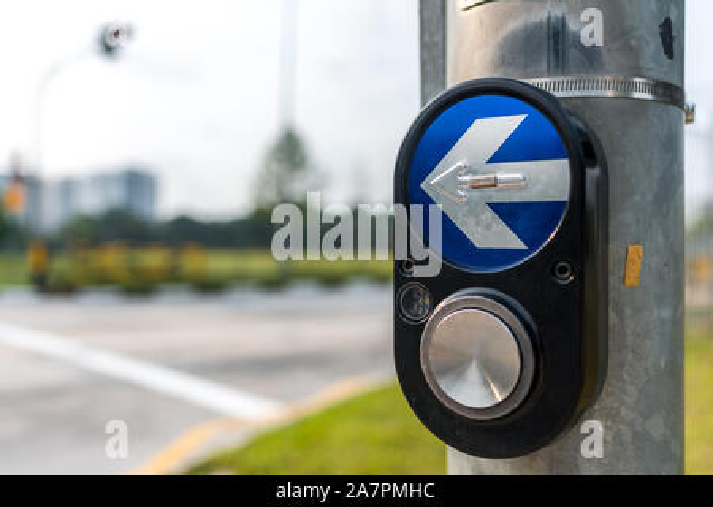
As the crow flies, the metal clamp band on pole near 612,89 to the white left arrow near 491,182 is 9.2 cm.
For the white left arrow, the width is 8.0 cm.
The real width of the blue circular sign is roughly 10.2 cm.
